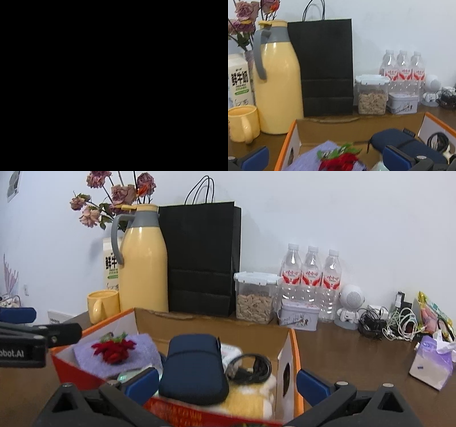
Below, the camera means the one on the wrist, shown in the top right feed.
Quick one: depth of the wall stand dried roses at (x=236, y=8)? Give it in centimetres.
Around 42.2 centimetres.
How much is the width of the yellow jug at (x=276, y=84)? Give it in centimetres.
Around 13.7 centimetres.
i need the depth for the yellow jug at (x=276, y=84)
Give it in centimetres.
Around 45.1 centimetres.
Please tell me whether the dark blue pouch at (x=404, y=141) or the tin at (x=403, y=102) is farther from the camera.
The tin.
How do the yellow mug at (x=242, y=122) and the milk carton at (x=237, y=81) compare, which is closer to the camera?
The yellow mug.
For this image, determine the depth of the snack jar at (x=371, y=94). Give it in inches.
Around 23.0 inches.
